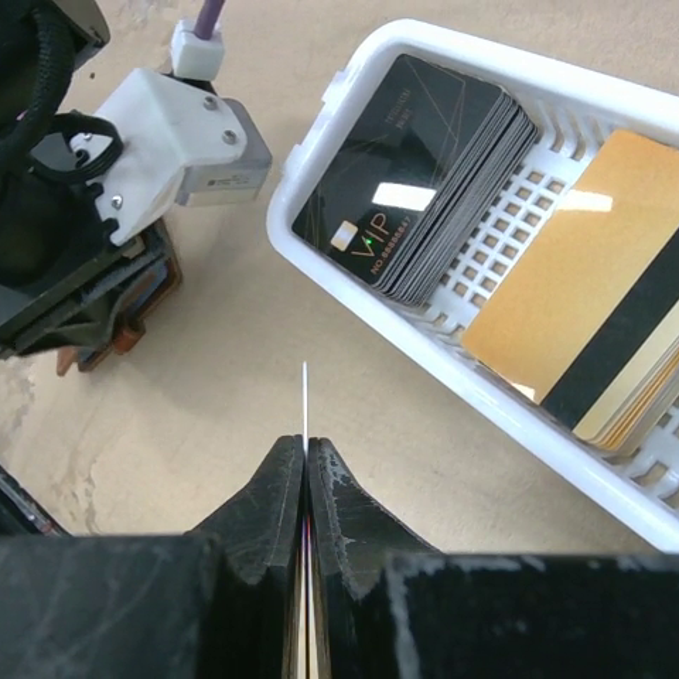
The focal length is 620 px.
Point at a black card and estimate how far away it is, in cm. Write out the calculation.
Position in the image: (410, 137)
Edge pixels: (329, 256), (454, 72)
Apparent size = √((454 - 329)² + (256 - 72)²) = 222 px
True size ≈ 8.4 cm
Distance = focal length × true size / apparent size = 620 × 8.4 / 222 = 23.5 cm
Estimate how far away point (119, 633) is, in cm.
3.0
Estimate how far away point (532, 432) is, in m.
0.182
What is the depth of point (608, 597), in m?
0.032
